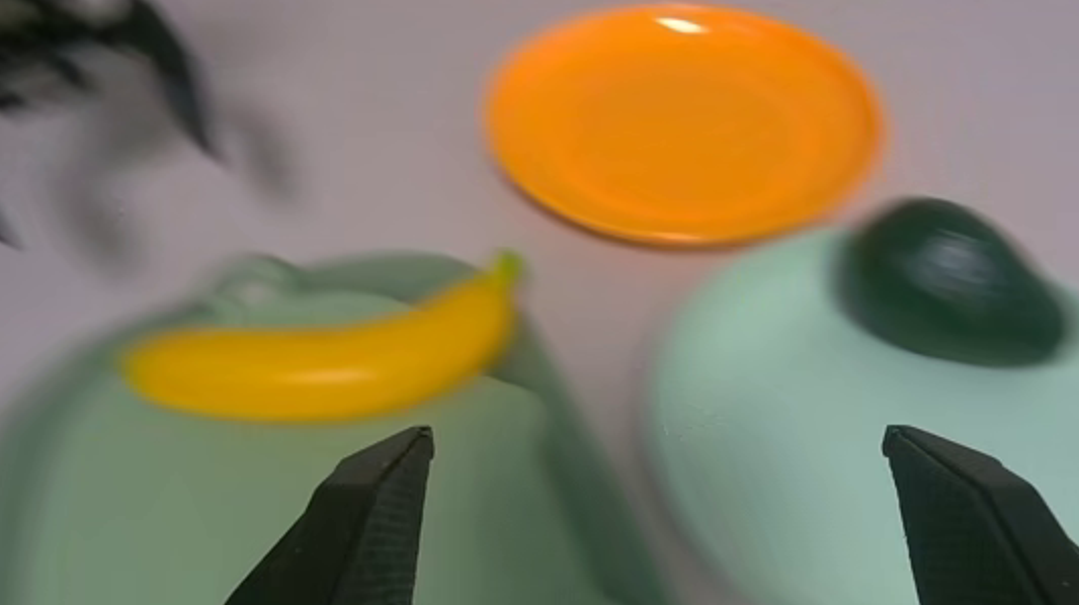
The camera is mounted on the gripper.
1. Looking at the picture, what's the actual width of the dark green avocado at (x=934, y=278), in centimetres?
5.6 centimetres.
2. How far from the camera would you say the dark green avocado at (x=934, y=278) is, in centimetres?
29.7 centimetres.
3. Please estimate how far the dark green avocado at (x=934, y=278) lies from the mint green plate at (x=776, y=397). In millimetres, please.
73 millimetres.
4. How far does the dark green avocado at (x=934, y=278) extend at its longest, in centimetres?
8.4 centimetres.
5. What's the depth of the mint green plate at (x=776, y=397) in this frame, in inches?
12.0 inches.
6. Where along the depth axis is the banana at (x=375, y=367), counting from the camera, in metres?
0.293 metres.
